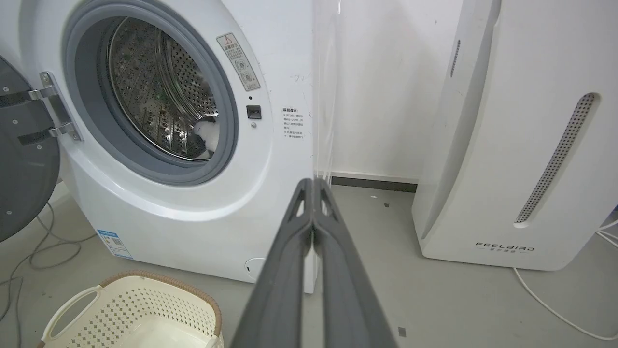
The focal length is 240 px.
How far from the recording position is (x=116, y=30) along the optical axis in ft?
1.417

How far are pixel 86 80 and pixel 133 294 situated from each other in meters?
0.457

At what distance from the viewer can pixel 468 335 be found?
526 mm

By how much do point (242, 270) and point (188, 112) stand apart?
0.476 meters

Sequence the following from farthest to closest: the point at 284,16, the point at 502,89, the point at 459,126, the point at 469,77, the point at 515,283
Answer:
the point at 515,283 > the point at 459,126 > the point at 469,77 > the point at 502,89 > the point at 284,16

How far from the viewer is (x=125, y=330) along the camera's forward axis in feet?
1.722

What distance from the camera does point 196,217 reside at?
0.521m

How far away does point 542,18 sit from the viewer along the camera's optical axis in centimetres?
34.4

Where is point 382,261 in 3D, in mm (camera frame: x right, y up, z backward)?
(227, -265, -708)

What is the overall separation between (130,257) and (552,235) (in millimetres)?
1126

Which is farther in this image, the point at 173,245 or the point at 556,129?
the point at 173,245

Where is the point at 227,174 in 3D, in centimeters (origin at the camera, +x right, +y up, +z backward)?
(-15.4, -0.4, -46.0)

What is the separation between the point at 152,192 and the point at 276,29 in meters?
0.449

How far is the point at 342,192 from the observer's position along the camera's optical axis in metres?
1.001

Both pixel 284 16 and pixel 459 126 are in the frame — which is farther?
pixel 459 126

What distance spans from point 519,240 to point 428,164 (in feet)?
0.949

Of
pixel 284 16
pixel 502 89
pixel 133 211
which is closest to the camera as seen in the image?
pixel 284 16

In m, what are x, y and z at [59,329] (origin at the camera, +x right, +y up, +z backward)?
(-0.599, -0.381, -0.536)

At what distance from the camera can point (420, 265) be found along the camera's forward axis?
2.262 ft

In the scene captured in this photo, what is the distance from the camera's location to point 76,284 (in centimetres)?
64.9

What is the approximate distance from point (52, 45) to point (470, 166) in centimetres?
82.3

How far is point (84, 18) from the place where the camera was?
0.349 m
